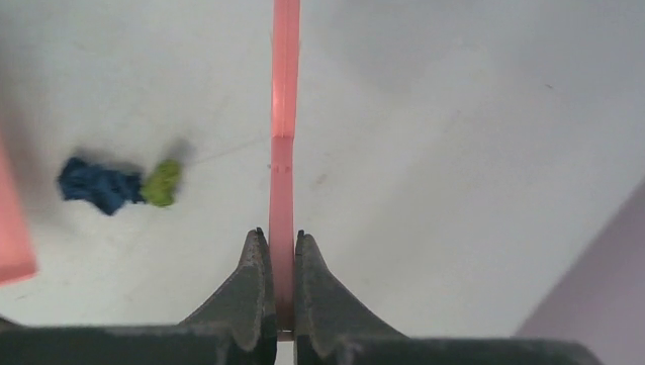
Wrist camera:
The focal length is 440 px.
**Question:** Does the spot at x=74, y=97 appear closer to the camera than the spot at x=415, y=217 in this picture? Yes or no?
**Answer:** yes

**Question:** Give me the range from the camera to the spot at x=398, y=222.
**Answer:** 0.452 m

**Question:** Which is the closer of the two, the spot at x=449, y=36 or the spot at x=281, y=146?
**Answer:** the spot at x=281, y=146

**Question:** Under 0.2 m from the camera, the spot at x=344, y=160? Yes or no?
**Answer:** no

